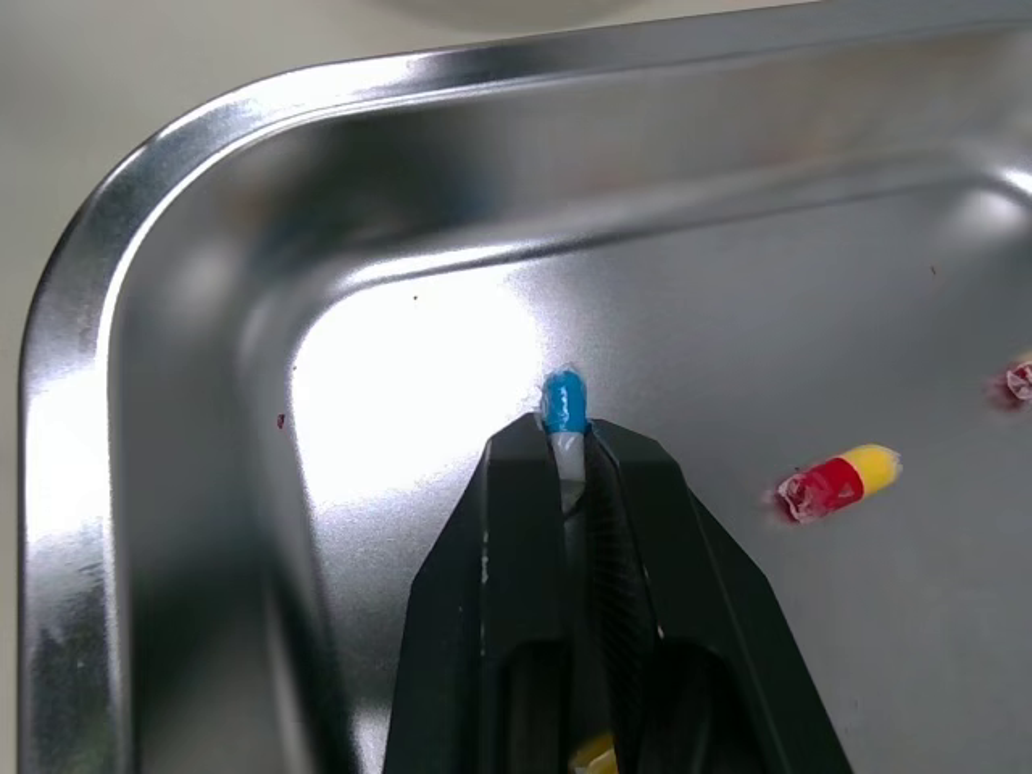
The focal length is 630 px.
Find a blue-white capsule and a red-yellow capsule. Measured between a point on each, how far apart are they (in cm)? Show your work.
Blue-white capsule: at (561, 399), depth ≈ 10.3 cm
Red-yellow capsule: at (840, 479), depth ≈ 10.6 cm
Difference across the image ≈ 5.0 cm
Depth difference = 10.6 − 10.3 = 0.3 cm
Distance = √(difference across the image² + depth difference²) = √(5.0² + 0.3²) = 5.0 cm
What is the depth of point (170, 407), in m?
0.092
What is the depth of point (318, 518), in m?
0.101
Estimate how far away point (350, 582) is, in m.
0.097
